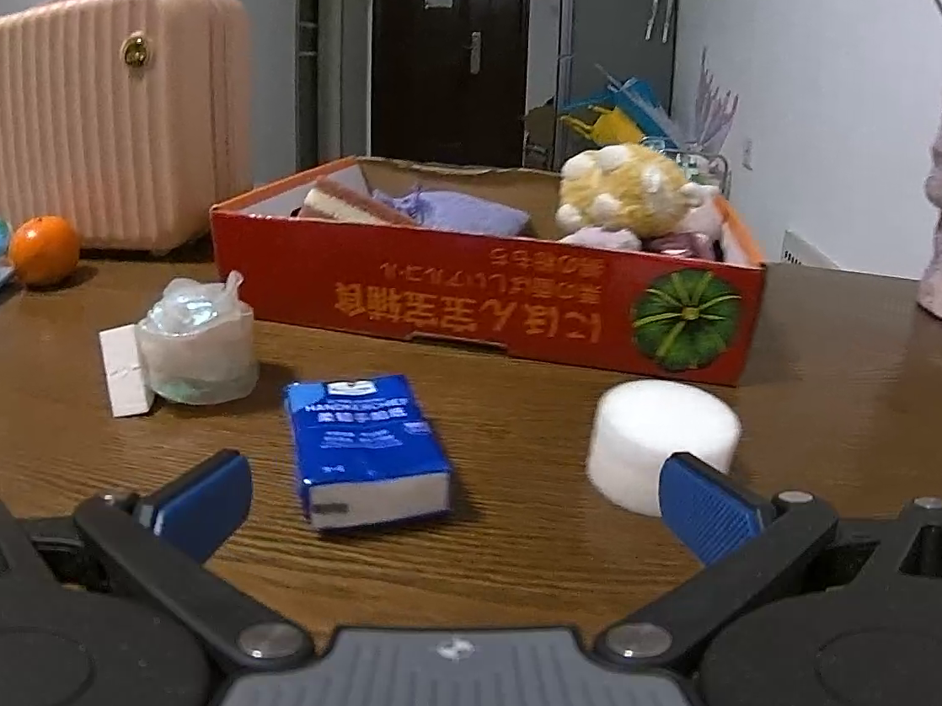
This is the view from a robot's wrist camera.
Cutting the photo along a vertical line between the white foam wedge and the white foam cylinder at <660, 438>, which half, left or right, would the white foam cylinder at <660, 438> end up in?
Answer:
right
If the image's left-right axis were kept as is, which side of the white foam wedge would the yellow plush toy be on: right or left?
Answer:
right
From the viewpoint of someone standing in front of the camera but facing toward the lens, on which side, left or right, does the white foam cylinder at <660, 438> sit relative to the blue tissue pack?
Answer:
left
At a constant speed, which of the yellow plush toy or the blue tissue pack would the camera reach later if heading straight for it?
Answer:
the yellow plush toy
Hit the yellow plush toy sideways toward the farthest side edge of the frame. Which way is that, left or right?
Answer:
left
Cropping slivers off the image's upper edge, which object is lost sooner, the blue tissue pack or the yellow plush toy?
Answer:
the yellow plush toy
